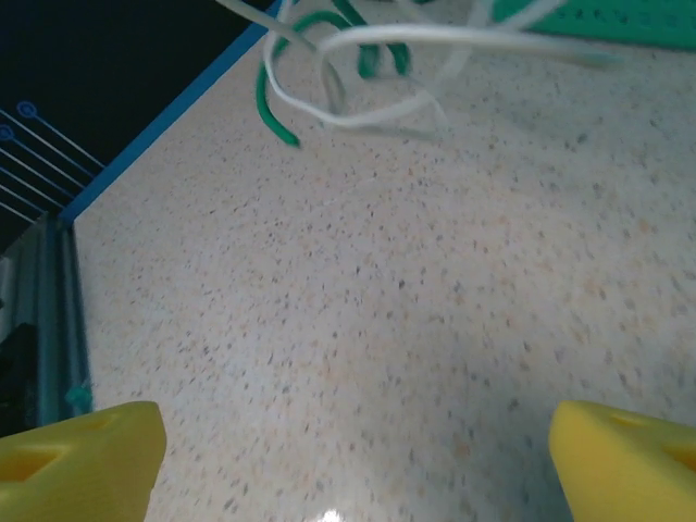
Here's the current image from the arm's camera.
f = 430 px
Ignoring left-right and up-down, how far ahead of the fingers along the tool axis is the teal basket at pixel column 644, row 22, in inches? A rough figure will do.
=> 6 in
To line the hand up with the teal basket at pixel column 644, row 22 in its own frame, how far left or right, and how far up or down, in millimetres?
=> 128 mm to the right; 86 mm up
